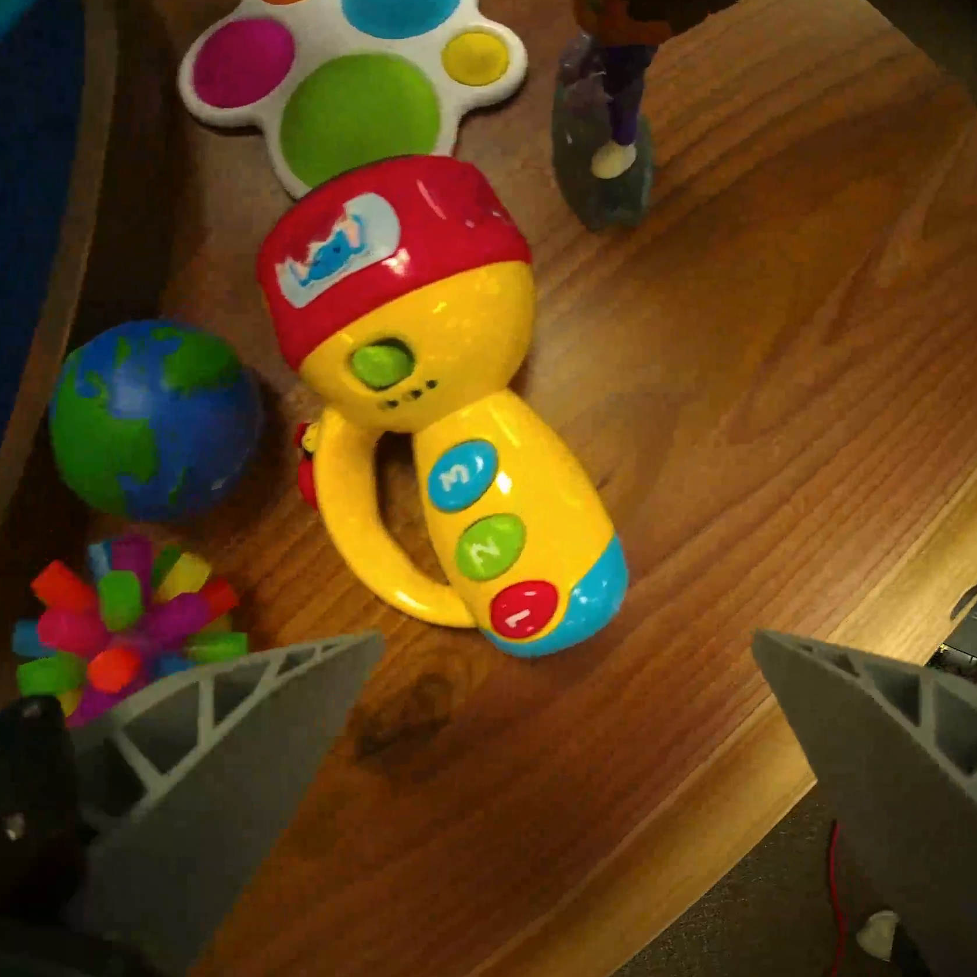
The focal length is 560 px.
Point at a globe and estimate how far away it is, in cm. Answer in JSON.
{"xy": [157, 406], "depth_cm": 14.2}
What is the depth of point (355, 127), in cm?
19.6
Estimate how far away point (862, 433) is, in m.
0.221
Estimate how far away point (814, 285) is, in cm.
21.9
